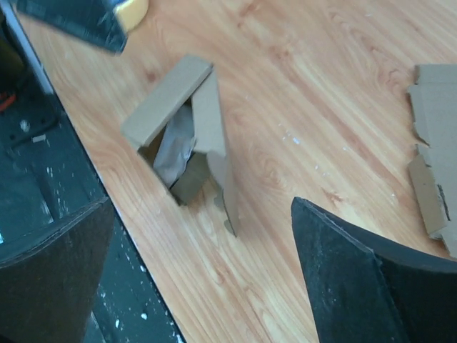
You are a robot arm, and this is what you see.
With a reach of 30cm from the fingertips, would the gripper be able to touch the white plastic packet at <177, 146> without moving the arm? Return a boolean. -> True
Direction in the image for moving the white plastic packet at <177, 146> to the box at <187, 87>? Answer up or down. -> Up
